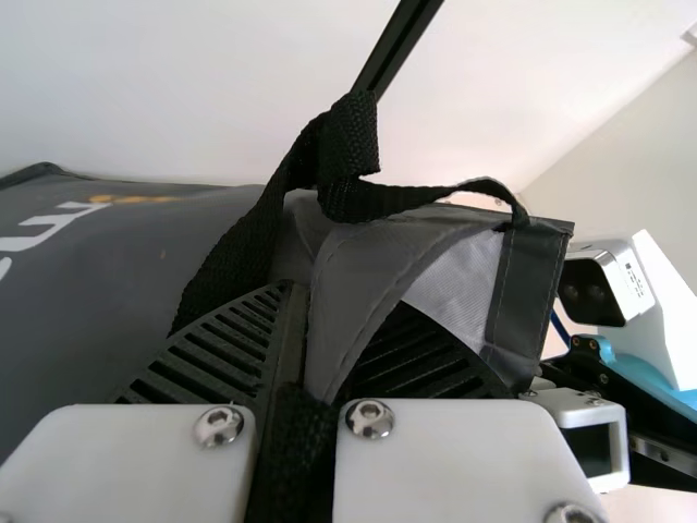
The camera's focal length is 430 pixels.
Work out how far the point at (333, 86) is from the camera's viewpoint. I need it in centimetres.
41.2

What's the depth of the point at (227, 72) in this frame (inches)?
13.9

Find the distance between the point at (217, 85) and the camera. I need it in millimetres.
362

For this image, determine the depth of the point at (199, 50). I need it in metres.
0.328

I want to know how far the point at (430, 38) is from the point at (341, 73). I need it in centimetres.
9.2

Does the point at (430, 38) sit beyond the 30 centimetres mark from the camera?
yep

